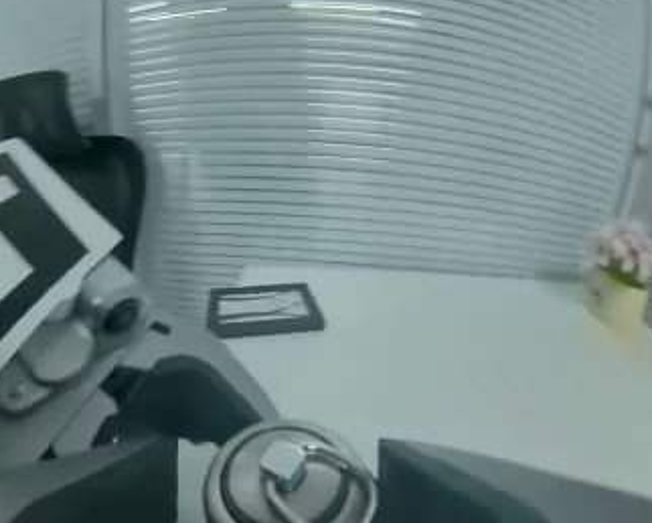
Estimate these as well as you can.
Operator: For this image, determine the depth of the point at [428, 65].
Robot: 18.6 inches
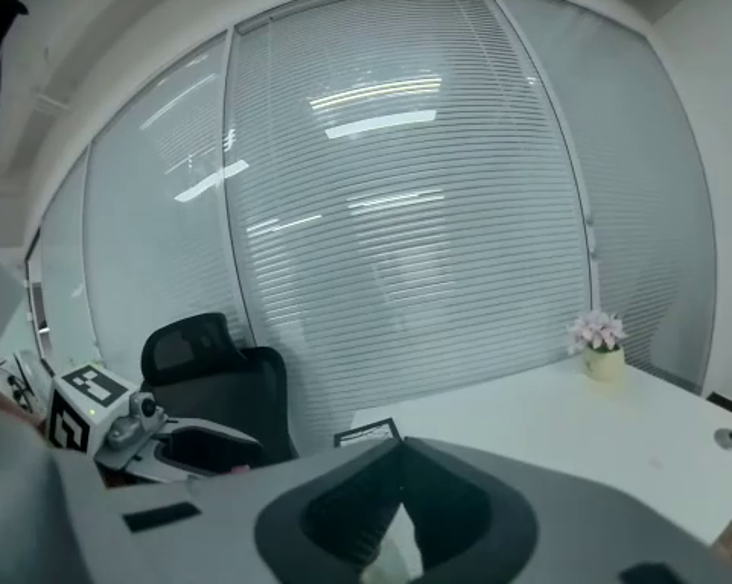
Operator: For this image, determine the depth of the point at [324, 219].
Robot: 25.3 inches
